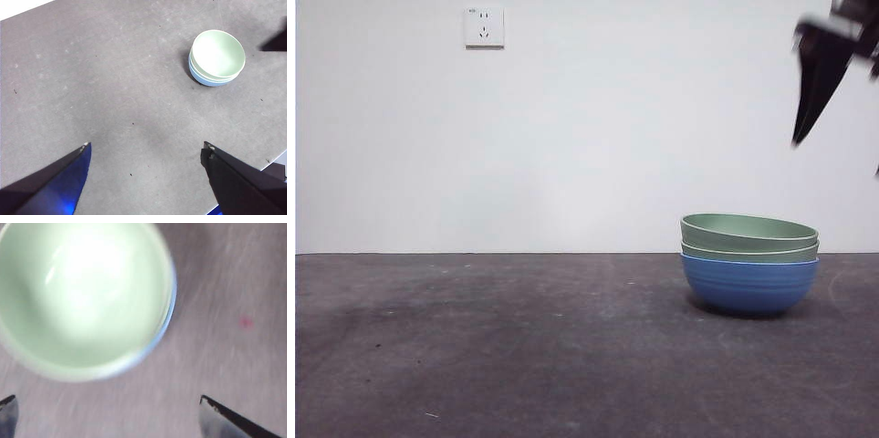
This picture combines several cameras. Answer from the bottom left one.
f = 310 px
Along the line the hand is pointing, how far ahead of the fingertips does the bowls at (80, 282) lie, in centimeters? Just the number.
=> 18.9
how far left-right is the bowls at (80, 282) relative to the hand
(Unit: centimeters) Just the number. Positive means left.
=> 2.8
